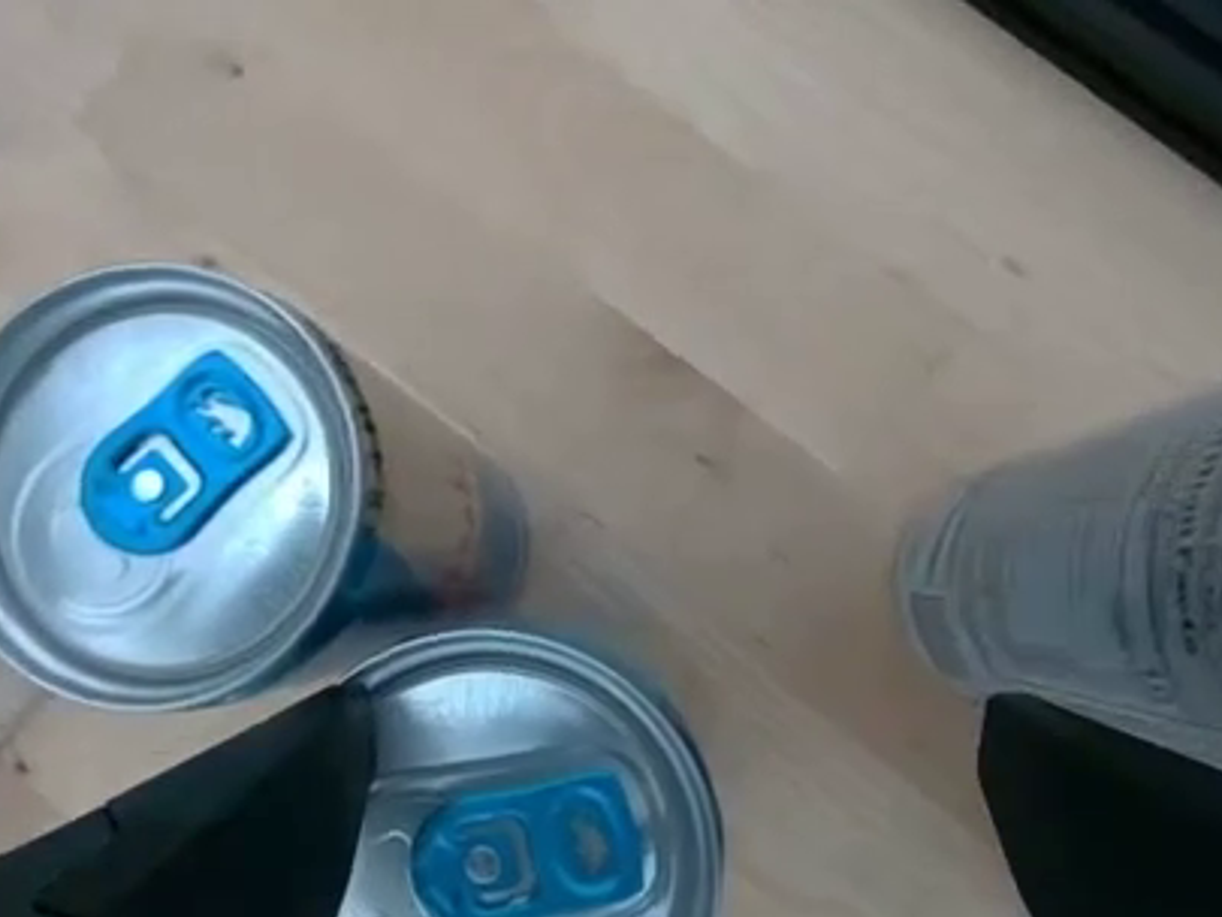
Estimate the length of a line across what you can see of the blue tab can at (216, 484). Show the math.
Physical span ≈ 5.0 cm
Edge pixels: (154, 268), (274, 682)
Apparent span = √((274 - 154)² + (682 - 268)²) = 431 px
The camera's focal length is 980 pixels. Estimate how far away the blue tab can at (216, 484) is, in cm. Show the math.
Depth = focal length × physical span / apparent span = 980 × 5.0 / 431 = 11.4 cm
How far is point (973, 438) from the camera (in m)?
0.233
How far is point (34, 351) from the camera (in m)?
0.113
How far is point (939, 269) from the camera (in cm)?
23.4
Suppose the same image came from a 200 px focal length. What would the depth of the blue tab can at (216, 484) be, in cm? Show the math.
Depth = focal length × physical span / apparent span = 200 × 5.0 / 431 = 2.3 cm
